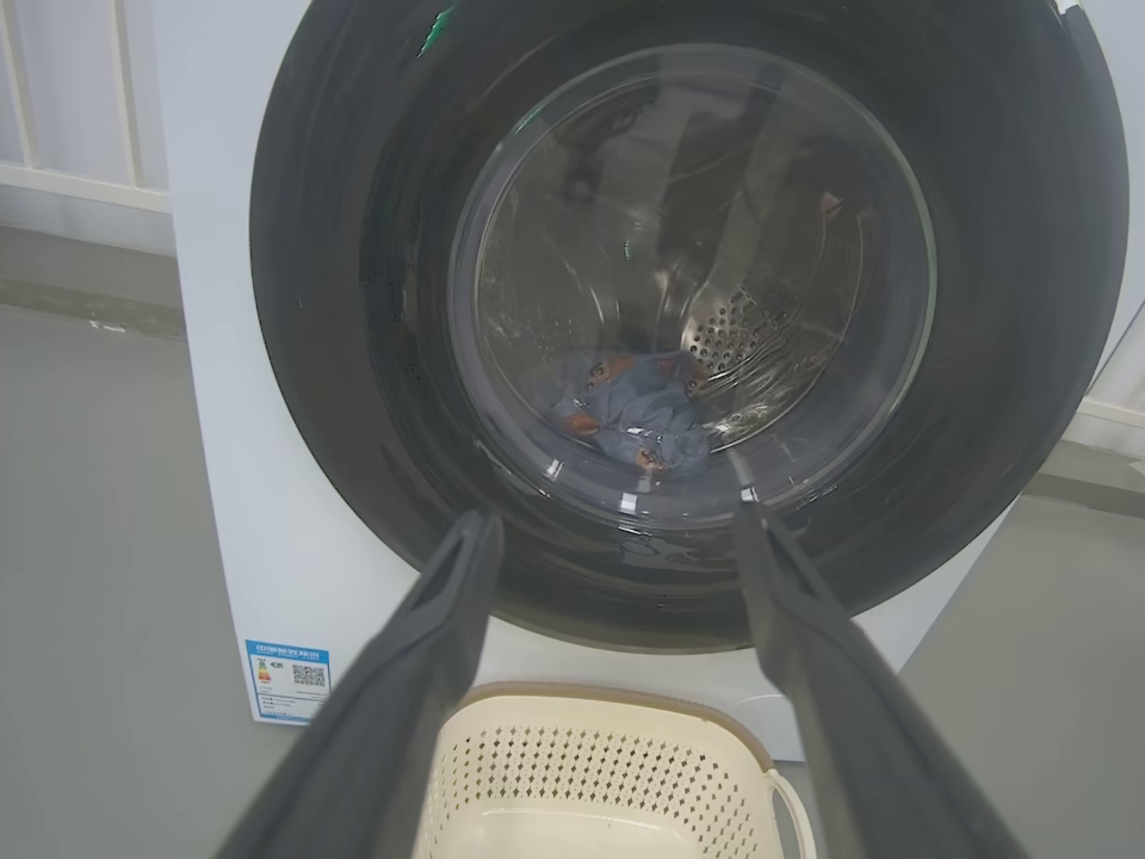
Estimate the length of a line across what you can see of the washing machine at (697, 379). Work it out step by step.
Actual size ≈ 52.6 cm
Opposite edges: (195, 379), (1089, 379)
Apparent size = 1089 - 195 = 894 px
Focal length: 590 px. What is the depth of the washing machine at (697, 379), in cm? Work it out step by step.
Depth = focal length × actual size / apparent size = 590 × 52.6 / 894 = 34.7 cm
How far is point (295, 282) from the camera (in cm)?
28.8
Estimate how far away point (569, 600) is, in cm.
38.8
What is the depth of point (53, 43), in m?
0.779
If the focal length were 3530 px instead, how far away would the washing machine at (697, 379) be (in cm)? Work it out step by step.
Depth = focal length × actual size / apparent size = 3530 × 52.6 / 894 = 207.7 cm
